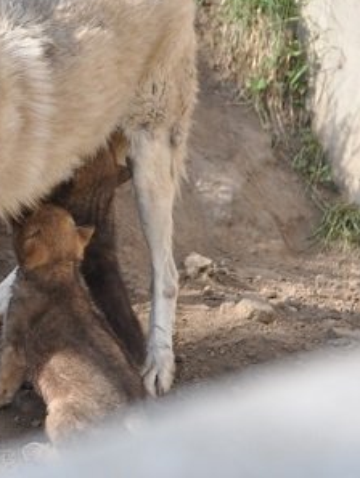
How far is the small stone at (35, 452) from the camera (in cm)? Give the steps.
Edge pixels: (20, 451), (55, 451)
True size ≈ 12.6 cm
Size in the image = 55 - 20 = 35 px
Focal length ≈ 2610 px
Distance = focal length · true size / size in the image = 2610 · 12.6 / 35 = 939.6 cm
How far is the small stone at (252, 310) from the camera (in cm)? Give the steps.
Edge pixels: (234, 305), (276, 314)
True size ≈ 20.8 cm
Size in the image = √((276 - 234)² + (314 - 305)²) = 43 px
Distance = focal length · true size / size in the image = 2610 · 20.8 / 43 = 1262.5 cm
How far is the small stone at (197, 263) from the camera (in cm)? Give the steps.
Edge pixels: (183, 265), (214, 265)
True size ≈ 16.7 cm
Size in the image = 214 - 183 = 31 px
Distance = focal length · true size / size in the image = 2610 · 16.7 / 31 = 1406.0 cm
